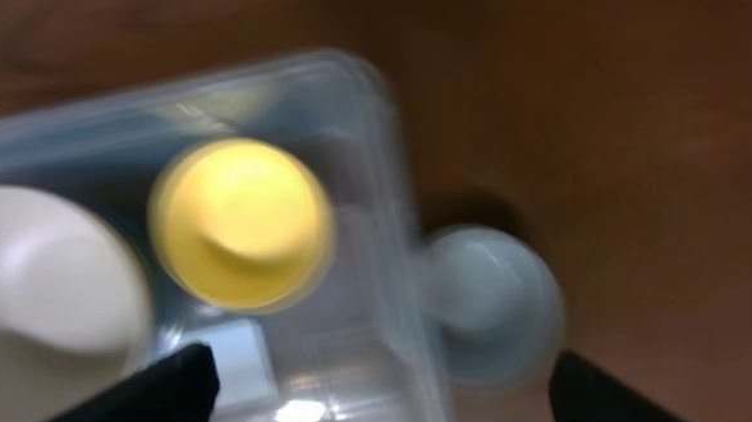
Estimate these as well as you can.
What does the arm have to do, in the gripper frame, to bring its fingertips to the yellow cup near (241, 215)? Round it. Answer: Go 4 inches left, 2 inches down and 9 inches forward.
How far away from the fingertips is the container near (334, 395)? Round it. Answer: Looks like 11 inches.
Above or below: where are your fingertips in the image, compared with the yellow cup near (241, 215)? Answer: In the image, the fingertips are below the yellow cup near (241, 215).
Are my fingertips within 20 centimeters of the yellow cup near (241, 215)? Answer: nope
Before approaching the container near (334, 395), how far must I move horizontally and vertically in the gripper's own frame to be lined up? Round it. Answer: The sideways and vertical offset from the gripper's axis to the container near (334, 395) is 2 inches left and 8 inches down.
